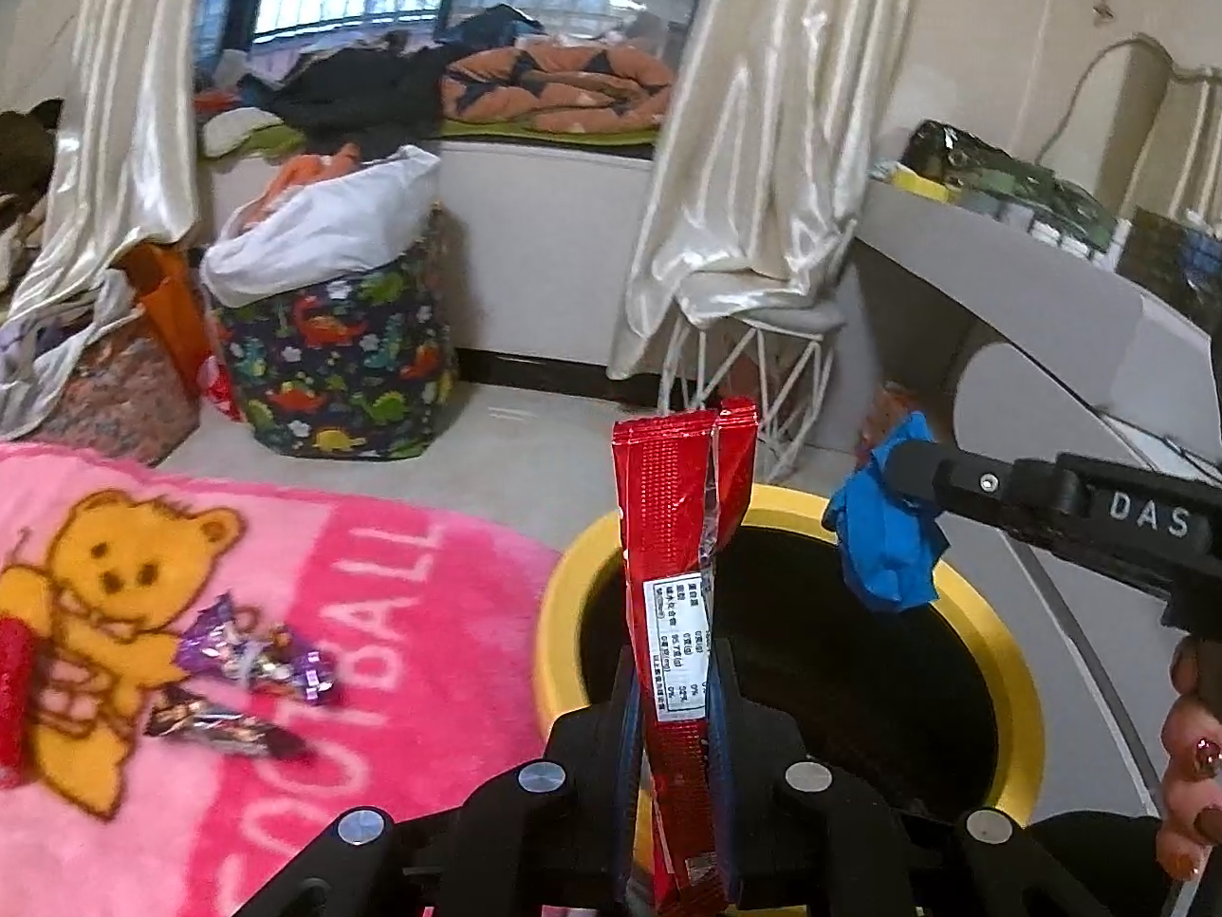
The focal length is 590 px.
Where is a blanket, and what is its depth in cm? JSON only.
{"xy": [560, 88], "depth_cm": 101.3}
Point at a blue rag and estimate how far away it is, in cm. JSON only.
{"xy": [892, 543], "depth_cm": 18.9}
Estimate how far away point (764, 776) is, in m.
0.081
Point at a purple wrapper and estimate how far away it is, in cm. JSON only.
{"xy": [269, 663], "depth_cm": 20.5}
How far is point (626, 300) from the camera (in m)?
1.155
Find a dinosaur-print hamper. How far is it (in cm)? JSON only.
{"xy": [343, 367], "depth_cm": 94.0}
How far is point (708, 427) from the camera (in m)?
0.112
